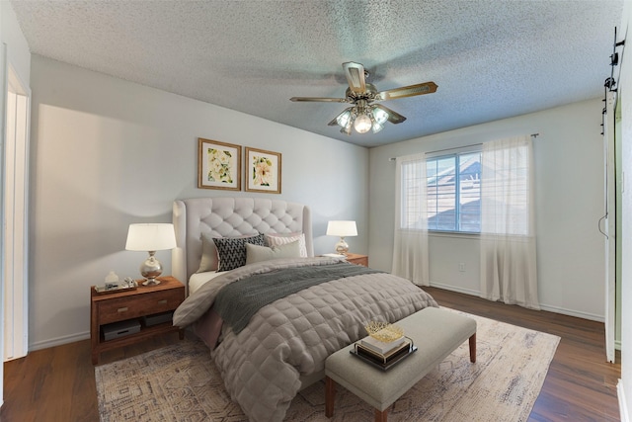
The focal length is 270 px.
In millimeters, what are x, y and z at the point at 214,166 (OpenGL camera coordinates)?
(-1242, 545, -3318)

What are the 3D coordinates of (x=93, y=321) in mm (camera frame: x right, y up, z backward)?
(-1743, -866, -2117)

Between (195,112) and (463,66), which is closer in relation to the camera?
(463,66)

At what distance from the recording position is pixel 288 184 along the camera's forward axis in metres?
4.09

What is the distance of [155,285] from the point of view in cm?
249

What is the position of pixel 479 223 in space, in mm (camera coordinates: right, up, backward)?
(2401, -189, -3975)

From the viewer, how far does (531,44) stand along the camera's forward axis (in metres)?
2.10

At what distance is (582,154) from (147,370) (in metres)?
4.86

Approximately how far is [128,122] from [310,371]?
2877mm

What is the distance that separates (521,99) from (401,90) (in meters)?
1.96

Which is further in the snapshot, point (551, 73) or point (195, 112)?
point (195, 112)

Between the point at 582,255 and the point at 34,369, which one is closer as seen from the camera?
the point at 34,369

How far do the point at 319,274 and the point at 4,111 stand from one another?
2451 millimetres

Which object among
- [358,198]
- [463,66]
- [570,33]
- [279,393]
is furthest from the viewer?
[358,198]

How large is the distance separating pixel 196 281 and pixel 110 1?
2246 mm

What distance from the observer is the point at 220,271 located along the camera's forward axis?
2785mm

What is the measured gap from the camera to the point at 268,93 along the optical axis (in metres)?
2.99

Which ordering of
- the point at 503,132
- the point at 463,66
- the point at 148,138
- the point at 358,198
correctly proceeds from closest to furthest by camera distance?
1. the point at 463,66
2. the point at 148,138
3. the point at 503,132
4. the point at 358,198

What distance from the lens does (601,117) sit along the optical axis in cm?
299

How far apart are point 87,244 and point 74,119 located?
45.5 inches

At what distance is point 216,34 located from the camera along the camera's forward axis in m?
2.01

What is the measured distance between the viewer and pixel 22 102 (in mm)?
2172

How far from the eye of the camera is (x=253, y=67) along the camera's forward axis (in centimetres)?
247
